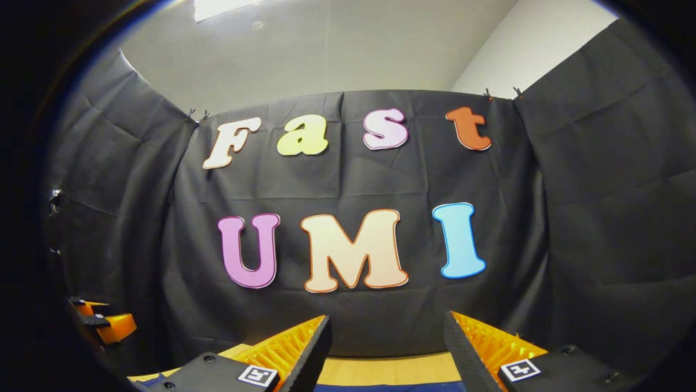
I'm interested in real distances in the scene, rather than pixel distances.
the spot at pixel (444, 77) to the spot at pixel (372, 196) straight line	316 centimetres
the spot at pixel (372, 196) depth (from camera)	83 centimetres
the spot at pixel (510, 118) z distance from camera	102 centimetres
the spot at pixel (213, 255)–the spot at pixel (510, 118) distance	171 centimetres
3D distance between the spot at pixel (394, 247) and the spot at pixel (363, 135)	55 centimetres
